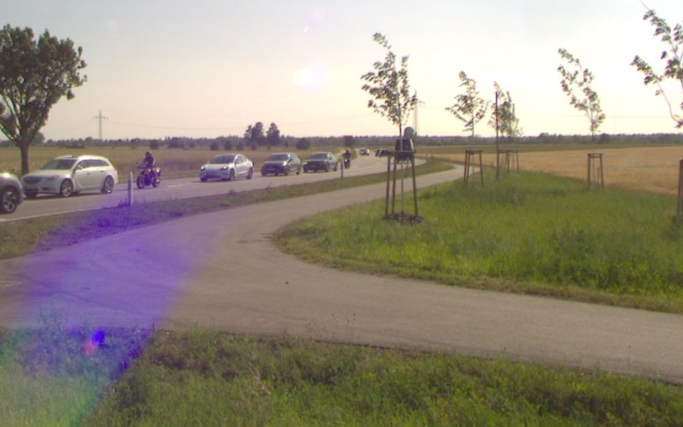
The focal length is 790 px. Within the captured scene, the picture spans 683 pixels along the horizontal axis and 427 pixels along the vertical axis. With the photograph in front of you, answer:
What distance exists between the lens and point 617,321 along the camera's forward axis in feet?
31.6

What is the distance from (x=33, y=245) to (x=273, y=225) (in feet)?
24.0

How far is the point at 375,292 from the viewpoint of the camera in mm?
10688

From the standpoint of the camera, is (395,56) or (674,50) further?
(674,50)

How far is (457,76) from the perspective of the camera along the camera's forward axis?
34.1 meters

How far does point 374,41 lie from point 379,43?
159 millimetres

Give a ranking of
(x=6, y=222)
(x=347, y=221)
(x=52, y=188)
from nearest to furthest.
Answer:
(x=6, y=222) < (x=347, y=221) < (x=52, y=188)

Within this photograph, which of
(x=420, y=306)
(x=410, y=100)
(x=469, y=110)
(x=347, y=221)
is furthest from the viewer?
(x=469, y=110)

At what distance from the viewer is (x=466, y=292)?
11.1 meters

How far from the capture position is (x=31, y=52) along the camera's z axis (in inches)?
1755

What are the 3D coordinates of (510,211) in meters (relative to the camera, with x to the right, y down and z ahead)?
(5.17, -0.11, 26.40)

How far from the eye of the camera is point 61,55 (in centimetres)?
4672

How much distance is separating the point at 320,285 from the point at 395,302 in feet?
4.48

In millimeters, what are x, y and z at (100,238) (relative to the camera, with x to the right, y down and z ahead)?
(-5020, 513, 15969)

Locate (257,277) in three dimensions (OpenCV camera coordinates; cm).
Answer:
(-123, 88, 1139)

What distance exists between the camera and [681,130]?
24.1 metres

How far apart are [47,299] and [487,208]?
19418 mm

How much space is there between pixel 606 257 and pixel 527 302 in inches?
121

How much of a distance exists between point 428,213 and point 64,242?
1241 centimetres

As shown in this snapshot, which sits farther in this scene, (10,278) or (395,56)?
(395,56)

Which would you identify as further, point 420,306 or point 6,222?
point 6,222

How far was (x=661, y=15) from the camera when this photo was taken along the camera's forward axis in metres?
23.9

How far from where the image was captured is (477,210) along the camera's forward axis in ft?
86.0
